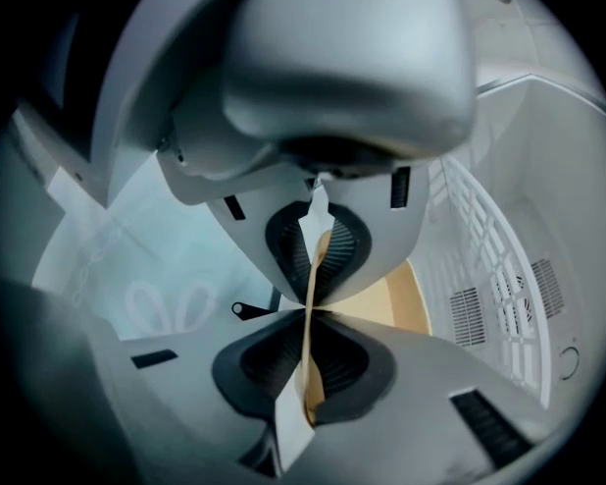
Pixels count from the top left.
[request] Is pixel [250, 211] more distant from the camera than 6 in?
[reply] No
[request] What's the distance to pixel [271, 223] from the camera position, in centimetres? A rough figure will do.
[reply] About 9 cm
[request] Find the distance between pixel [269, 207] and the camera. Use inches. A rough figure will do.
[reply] About 3 in
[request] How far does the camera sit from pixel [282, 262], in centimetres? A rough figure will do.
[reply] About 11 cm
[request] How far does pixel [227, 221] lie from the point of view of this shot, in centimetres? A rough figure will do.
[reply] About 9 cm
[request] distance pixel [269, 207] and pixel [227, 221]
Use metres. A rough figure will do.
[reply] About 0.03 m
